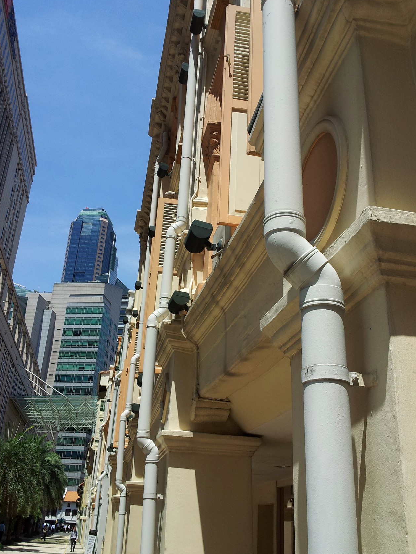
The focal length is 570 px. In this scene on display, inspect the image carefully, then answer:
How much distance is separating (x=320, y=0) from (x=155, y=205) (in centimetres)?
1126

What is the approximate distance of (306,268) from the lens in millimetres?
2703

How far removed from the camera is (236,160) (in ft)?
18.7

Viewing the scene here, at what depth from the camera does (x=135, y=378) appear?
13.6 metres

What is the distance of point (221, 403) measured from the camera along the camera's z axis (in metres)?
6.62

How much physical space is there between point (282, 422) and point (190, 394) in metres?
1.31

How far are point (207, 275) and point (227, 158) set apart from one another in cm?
261

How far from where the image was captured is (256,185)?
5.63 metres

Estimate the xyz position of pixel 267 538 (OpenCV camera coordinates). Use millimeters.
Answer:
(941, 4166, 8990)

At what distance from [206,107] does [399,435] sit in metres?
6.94

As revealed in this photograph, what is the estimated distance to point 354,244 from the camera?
8.60 feet

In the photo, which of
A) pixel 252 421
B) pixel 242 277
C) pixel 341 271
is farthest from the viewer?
pixel 252 421

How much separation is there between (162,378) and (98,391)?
4913 centimetres

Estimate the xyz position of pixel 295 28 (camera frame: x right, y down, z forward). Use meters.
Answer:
(0.53, -1.52, 3.47)

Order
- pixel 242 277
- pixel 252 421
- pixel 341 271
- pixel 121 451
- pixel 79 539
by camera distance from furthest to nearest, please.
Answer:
pixel 79 539, pixel 121 451, pixel 252 421, pixel 242 277, pixel 341 271

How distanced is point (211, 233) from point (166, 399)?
2606 millimetres

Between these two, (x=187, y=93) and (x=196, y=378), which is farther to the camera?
(x=187, y=93)

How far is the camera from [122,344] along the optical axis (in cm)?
2427

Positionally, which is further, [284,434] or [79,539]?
[79,539]

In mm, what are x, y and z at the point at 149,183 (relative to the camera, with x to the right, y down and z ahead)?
(-1860, -2965, 18025)

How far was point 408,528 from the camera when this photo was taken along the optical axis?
2185 mm

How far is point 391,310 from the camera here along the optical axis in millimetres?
2531

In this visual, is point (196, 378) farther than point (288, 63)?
Yes
